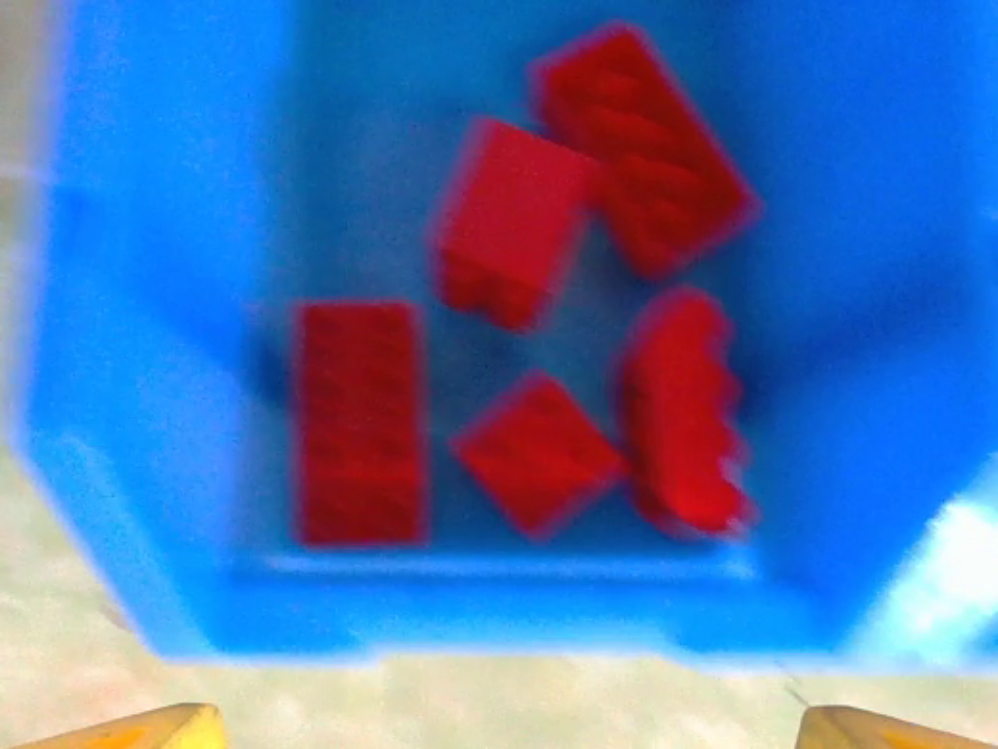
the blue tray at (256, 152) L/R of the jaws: left
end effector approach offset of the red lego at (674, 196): 14.3 centimetres
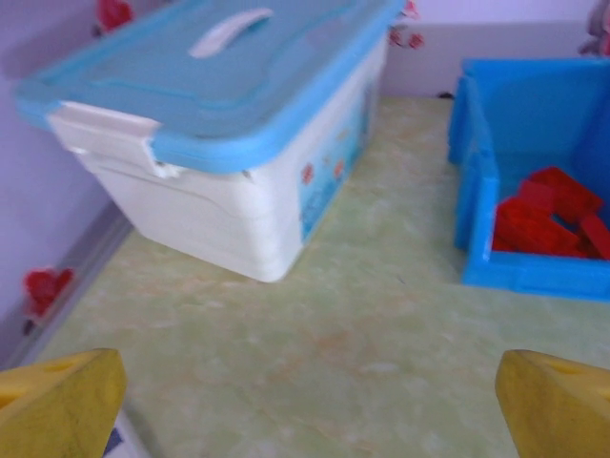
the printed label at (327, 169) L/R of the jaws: right
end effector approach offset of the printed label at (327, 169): 27.9 centimetres
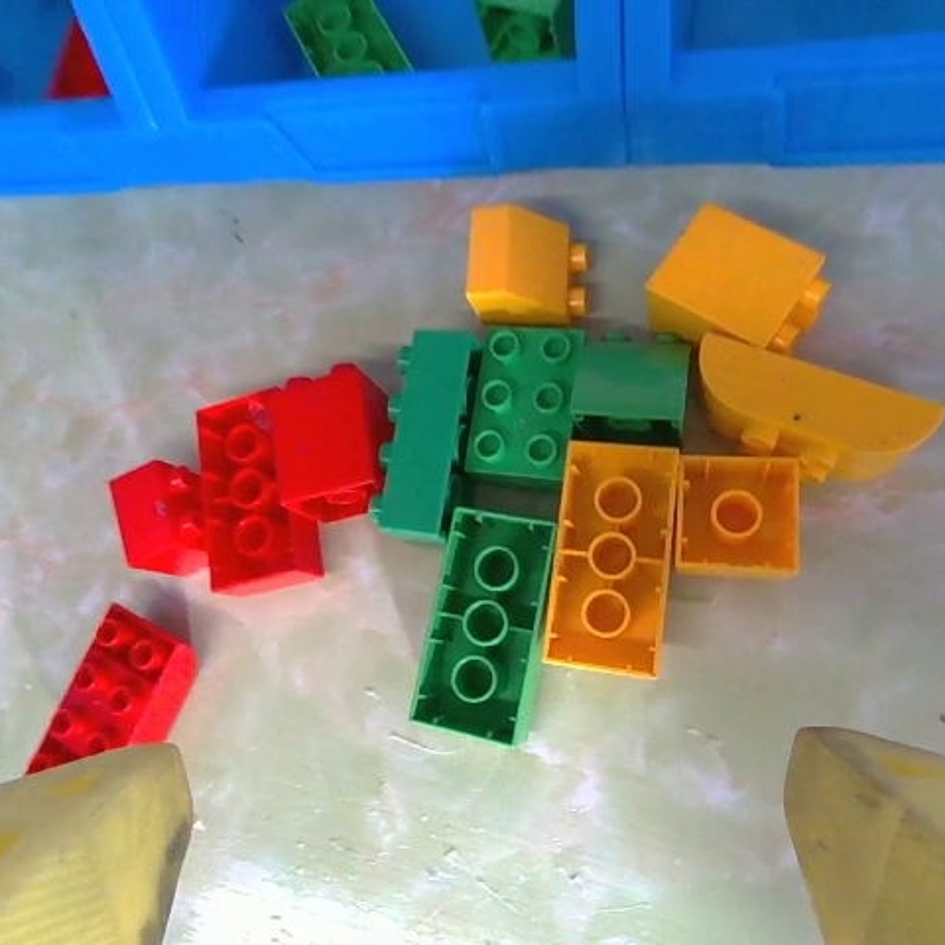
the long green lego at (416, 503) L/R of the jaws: left
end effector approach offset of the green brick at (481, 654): 11.2 centimetres
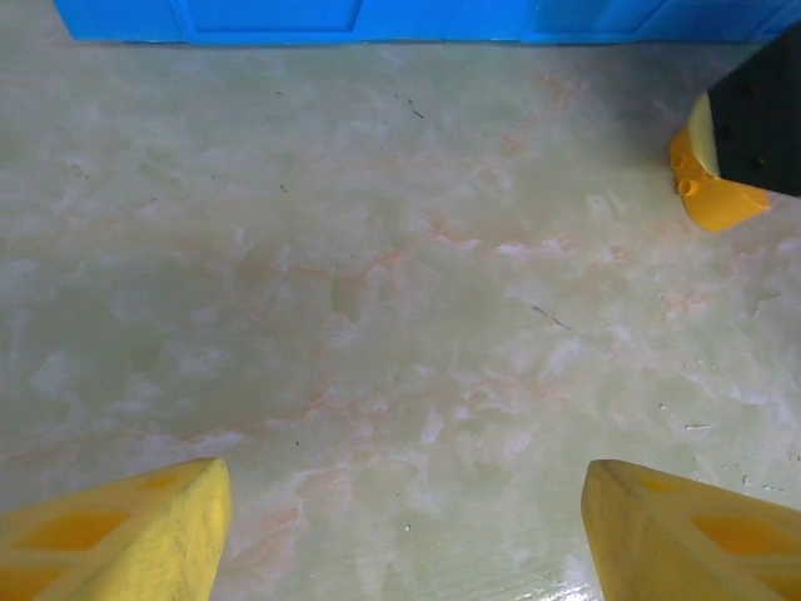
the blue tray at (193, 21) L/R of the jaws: left
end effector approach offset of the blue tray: 14.8 centimetres
